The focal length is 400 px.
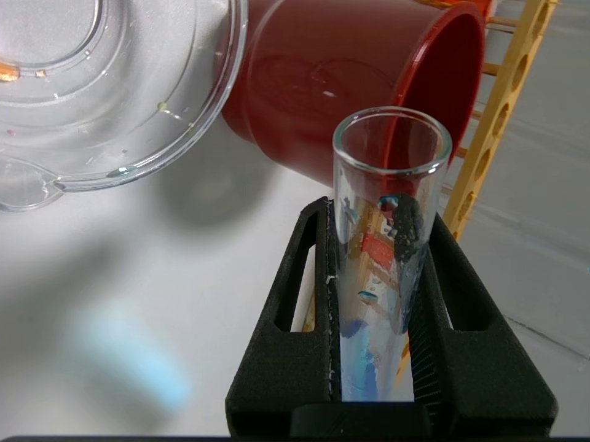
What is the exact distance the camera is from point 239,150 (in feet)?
0.669

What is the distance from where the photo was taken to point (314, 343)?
0.281 feet

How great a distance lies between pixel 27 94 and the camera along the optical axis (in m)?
0.126

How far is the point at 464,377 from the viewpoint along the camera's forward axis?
0.240 feet

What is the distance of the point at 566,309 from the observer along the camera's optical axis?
1.317ft

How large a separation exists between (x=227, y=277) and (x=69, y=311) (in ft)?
0.285

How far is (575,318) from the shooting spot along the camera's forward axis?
1.301ft

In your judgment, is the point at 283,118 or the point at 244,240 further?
the point at 244,240

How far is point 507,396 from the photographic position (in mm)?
69

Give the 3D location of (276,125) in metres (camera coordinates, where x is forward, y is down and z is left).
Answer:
(0.154, -0.036, 0.007)

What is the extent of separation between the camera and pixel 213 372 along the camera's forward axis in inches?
10.55

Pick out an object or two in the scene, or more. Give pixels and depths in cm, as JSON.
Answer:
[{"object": "container", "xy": [79, 91], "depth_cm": 13.7}]

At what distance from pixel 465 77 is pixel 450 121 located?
2.1 centimetres

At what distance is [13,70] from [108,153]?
38 millimetres

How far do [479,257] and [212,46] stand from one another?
398 mm

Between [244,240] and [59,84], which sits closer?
[59,84]

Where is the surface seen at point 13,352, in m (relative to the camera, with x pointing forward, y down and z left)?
(0.155, 0.048, 0.102)

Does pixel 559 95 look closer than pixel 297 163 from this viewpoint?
No
